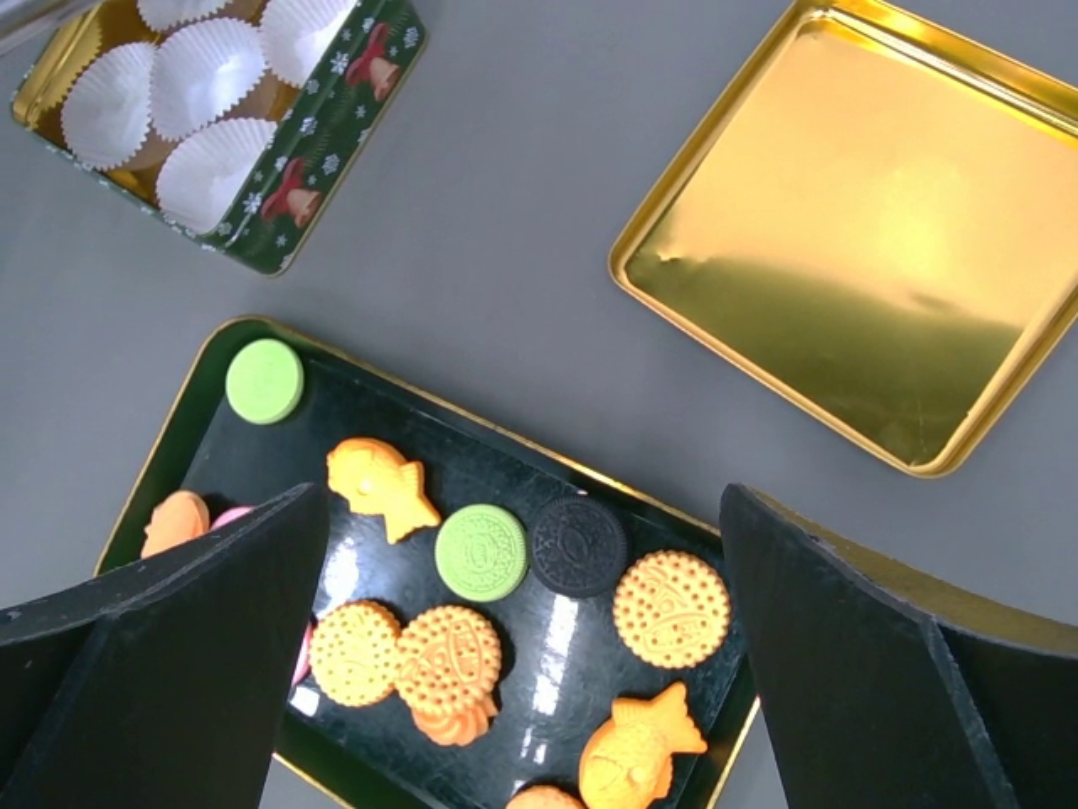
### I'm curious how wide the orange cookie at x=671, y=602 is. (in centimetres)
4.7 cm

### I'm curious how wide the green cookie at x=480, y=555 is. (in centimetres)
4.4 cm

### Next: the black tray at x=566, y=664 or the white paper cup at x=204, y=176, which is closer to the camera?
the black tray

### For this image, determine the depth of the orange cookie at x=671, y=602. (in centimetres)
28.0 cm

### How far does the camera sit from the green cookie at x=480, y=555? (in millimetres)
305 mm

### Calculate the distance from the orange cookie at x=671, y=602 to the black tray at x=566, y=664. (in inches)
2.3 in

